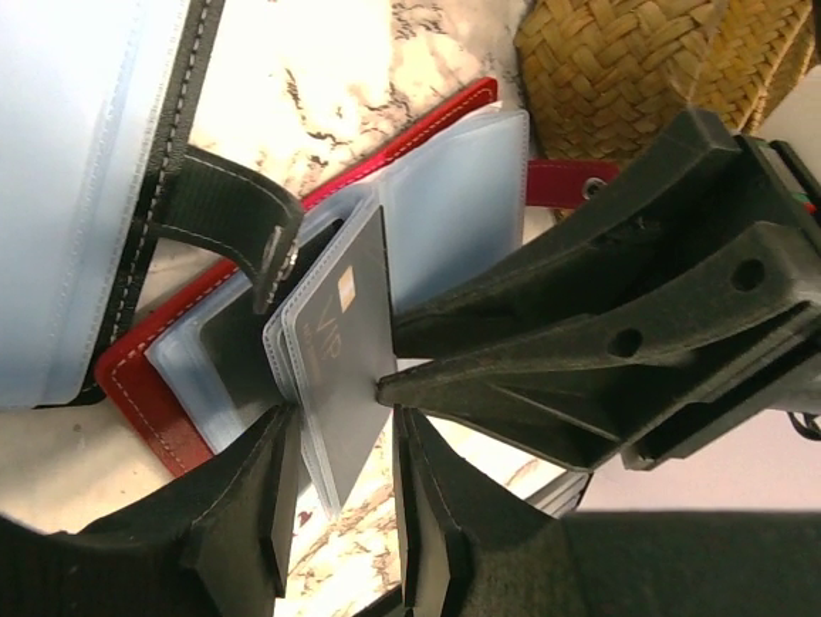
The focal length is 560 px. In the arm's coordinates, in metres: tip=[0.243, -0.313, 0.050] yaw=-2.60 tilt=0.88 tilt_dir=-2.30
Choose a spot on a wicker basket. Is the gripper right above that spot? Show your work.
Wicker basket: pixel (611, 67)
Where the gripper would land: (323, 404)
Error right in the image ≈ 0.127 m
Error up in the image ≈ 0.069 m
Image right, in the arm's axes = (cos(yaw), sin(yaw)) = (cos(-2.60), sin(-2.60)) = (-0.857, -0.516)
Image up, in the arm's axes = (-sin(yaw), cos(yaw)) = (0.516, -0.857)
Move = error right × image right + error up × image up = 0.127 × (-0.857, -0.516) + 0.069 × (0.516, -0.857) = (-0.073, -0.125) m
New position = tip + move = (0.243, -0.313) + (-0.073, -0.125) = (0.170, -0.438) m
Distance to move = √((-0.073)² + (-0.125)²) = 0.145 m
Lined up (within 0.02 m)? 0.145 ≥ 0.02, so no
